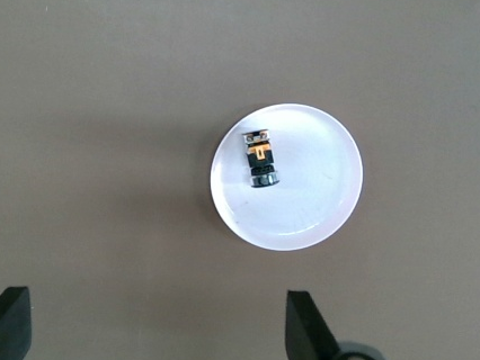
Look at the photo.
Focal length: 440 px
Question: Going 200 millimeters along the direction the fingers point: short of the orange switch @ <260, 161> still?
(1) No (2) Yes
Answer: (2) Yes

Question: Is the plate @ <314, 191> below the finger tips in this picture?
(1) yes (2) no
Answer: (2) no

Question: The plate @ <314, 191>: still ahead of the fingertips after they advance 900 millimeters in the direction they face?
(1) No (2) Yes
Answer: (1) No

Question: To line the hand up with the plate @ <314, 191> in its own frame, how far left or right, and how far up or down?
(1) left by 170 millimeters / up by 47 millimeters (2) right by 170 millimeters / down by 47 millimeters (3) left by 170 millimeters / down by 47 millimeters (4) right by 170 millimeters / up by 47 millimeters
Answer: (2) right by 170 millimeters / down by 47 millimeters

